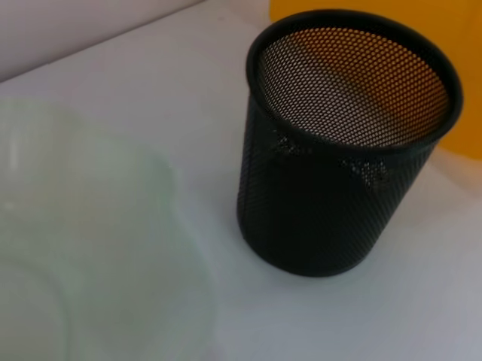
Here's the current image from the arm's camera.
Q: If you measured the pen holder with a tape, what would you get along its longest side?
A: It measures roughly 12.5 centimeters.
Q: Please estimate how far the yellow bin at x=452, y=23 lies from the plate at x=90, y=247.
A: About 21.6 centimeters, straight-line.
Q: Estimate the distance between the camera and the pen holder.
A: 15.7 centimeters from the camera.
